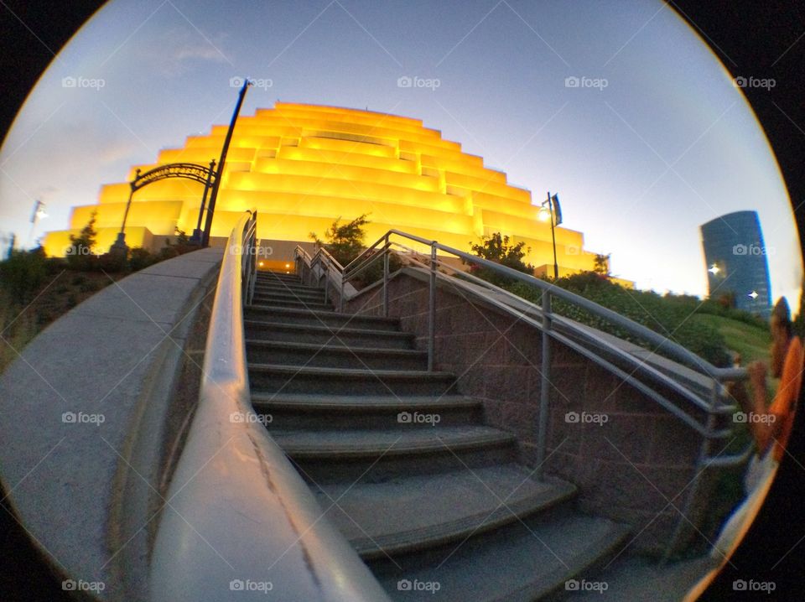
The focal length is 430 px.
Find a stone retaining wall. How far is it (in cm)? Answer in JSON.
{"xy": [581, 409], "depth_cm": 316.6}
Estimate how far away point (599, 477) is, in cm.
298.9
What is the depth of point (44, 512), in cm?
162.3
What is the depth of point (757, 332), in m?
1.79
